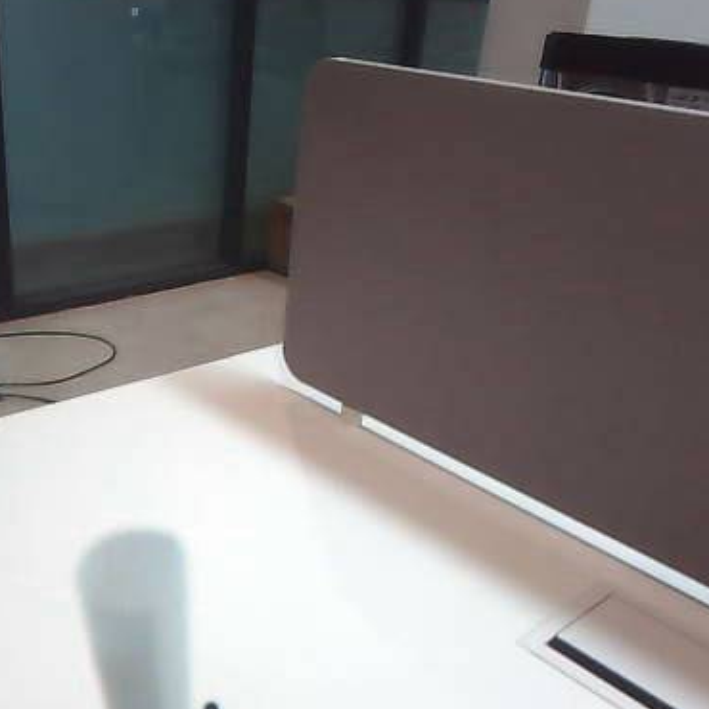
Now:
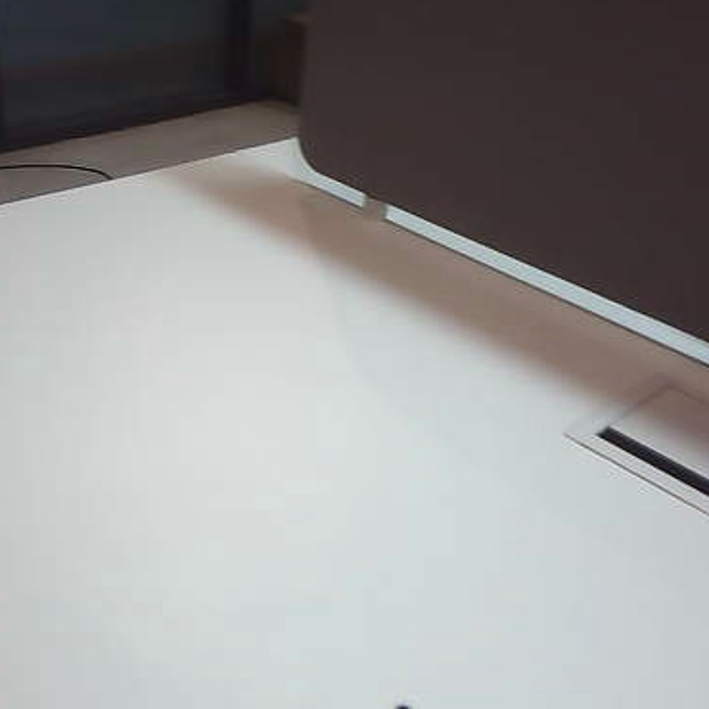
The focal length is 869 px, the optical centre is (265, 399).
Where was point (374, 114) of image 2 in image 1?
[350, 337]
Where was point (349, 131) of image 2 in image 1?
[329, 349]
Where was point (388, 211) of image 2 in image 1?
[363, 419]
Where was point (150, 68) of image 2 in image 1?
[152, 243]
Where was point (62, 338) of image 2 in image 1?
[70, 548]
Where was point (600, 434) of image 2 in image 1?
[548, 642]
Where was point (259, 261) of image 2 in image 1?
[248, 468]
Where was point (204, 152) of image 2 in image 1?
[200, 320]
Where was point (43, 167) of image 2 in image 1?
[48, 334]
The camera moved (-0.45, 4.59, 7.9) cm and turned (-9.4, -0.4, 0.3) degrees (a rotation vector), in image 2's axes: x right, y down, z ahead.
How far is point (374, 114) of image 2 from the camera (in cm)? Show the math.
In image 1: (350, 337)
Lens distortion: small
Corrected for the turn = (350, 337) rotated by (9.4, 0.4, -0.3) degrees = (358, 190)
Disparity in y = 190 − 114 = 76 px
Pixels from centre = 190 − 399 = -209 px
Depth = (focal length × move down − pixels from centre × move ahead) ÷ disparity = (869 × 4.59 − (-209) × 7.9) ÷ 76 = (3988.71 − (-1651.1)) ÷ 76 = 5639.81 ÷ 76 = 74.2 cm
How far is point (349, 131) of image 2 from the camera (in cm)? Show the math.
In image 1: (329, 349)
Lens distortion: small
Corrected for the turn = (329, 349) rotated by (9.4, 0.4, -0.3) degrees = (336, 203)
Disparity in y = 203 − 131 = 72 px
Pixels from centre = 203 − 399 = -196 px
Depth = (focal length × move down − pixels from centre × move ahead) ÷ disparity = (869 × 4.59 − (-196) × 7.9) ÷ 72 = (3988.71 − (-1548.4)) ÷ 72 = 5537.11 ÷ 72 = 76.9 cm
